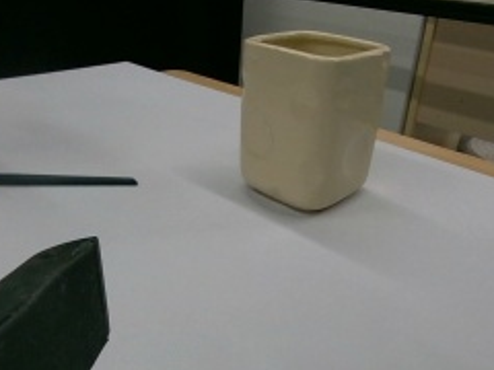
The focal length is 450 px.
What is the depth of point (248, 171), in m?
0.331
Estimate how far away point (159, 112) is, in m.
0.494
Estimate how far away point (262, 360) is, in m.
0.200
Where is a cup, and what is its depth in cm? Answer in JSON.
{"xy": [311, 120], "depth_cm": 27.5}
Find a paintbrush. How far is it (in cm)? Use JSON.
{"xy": [23, 177], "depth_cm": 33.0}
